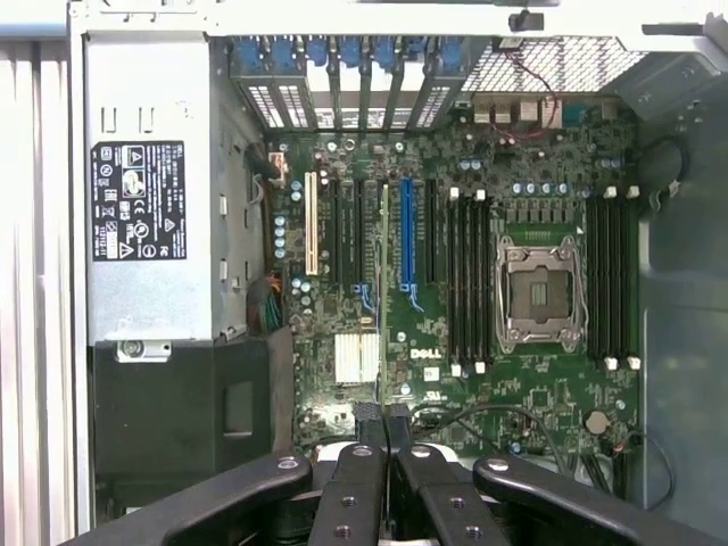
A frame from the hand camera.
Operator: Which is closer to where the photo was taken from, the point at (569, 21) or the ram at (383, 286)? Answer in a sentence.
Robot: In the comparison between the point at (569, 21) and the ram at (383, 286), the closer to the camera is the point at (569, 21).
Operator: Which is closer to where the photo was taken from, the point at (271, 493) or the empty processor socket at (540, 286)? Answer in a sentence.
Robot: In the comparison between the point at (271, 493) and the empty processor socket at (540, 286), the closer to the camera is the point at (271, 493).
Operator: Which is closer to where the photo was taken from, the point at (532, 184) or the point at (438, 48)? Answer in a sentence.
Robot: In the comparison between the point at (532, 184) and the point at (438, 48), the closer to the camera is the point at (438, 48).
